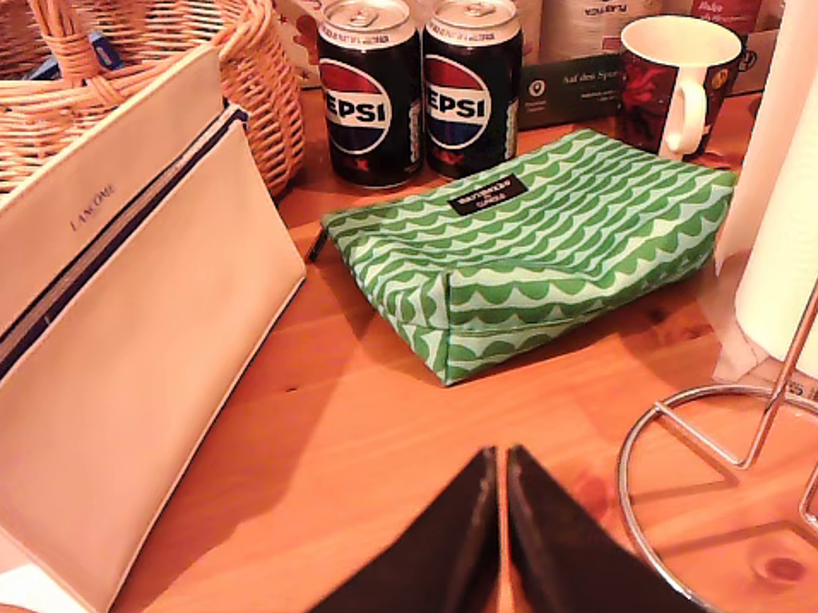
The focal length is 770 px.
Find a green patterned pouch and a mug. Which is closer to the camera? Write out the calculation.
Green patterned pouch: pixel (466, 279), depth ≈ 38.2 cm
Mug: pixel (678, 60), depth ≈ 53.4 cm
Compare the depths: 38.2 < 53.4
Closer to the camera: green patterned pouch
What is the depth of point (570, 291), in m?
0.39
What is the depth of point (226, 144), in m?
0.36
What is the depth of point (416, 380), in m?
0.39
